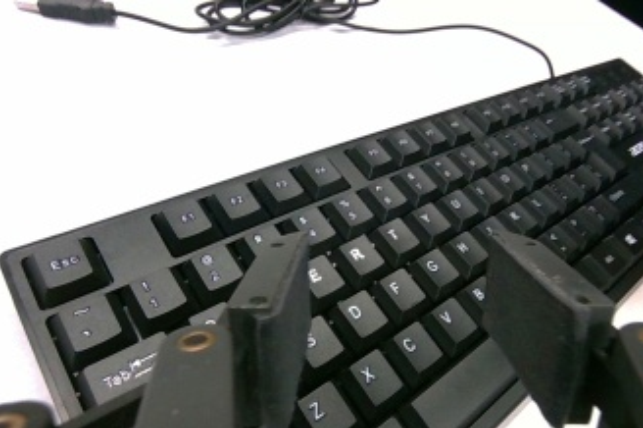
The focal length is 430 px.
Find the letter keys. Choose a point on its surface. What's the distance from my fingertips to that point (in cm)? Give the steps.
Where the fingertips would meet: pixel (400, 264), depth ~ 11.4 cm
Letter keys: pixel (398, 291), depth ~ 15.3 cm
Forward = object depth - fingertip depth = 15.3 - 11.4 = 3.9 cm
Right of the fingertips ~ 0.3 cm
Down from the fingertips ~ 1.2 cm
Total distance = sqrt(forward**2 + right**2 + down**2) = sqrt(3.9**2 + 0.3**2 + 1.2**2) = 4.1 cm
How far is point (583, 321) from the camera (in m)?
0.069
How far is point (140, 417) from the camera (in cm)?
5.3
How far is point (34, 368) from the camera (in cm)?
12.7
